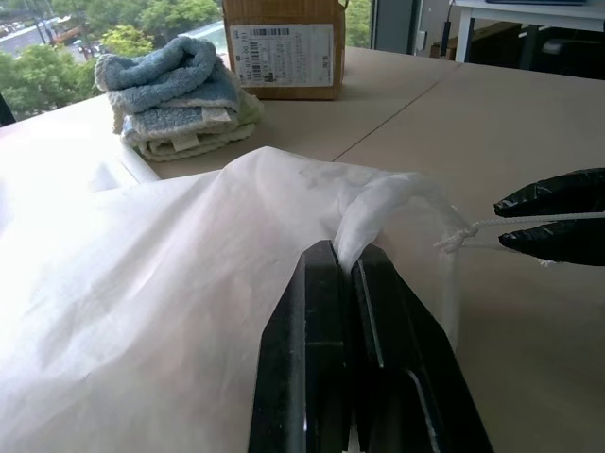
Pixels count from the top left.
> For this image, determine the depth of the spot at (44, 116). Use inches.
It's 17.2in away.
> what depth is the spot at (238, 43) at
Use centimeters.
The spot at (238, 43) sits about 42.3cm away.
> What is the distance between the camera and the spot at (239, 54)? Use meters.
Its depth is about 0.429m.
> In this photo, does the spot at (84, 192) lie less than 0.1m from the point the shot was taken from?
No.
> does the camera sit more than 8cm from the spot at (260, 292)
Yes.
